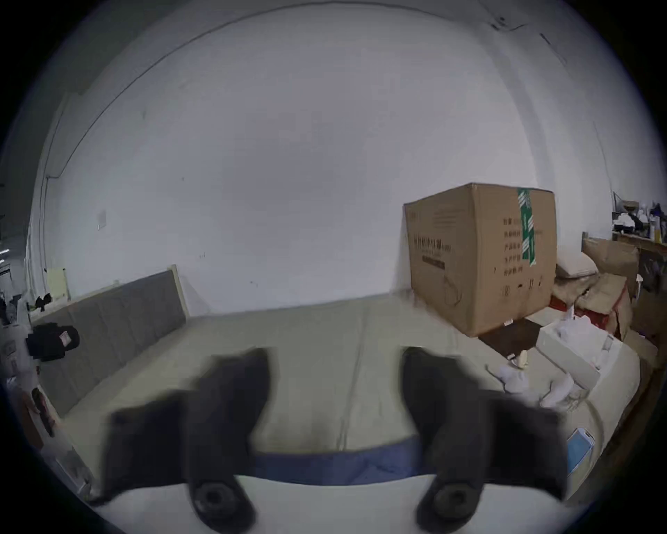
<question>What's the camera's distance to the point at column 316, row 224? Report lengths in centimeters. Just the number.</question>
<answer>105.5</answer>
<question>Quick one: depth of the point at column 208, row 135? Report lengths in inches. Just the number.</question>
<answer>36.4</answer>
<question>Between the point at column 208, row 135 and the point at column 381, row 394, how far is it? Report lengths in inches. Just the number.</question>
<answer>61.8</answer>
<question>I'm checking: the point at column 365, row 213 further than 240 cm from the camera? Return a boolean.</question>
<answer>false</answer>
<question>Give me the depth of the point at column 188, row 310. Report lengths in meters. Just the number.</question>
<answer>1.131</answer>
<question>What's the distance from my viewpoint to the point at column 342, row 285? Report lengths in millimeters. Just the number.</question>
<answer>1118</answer>
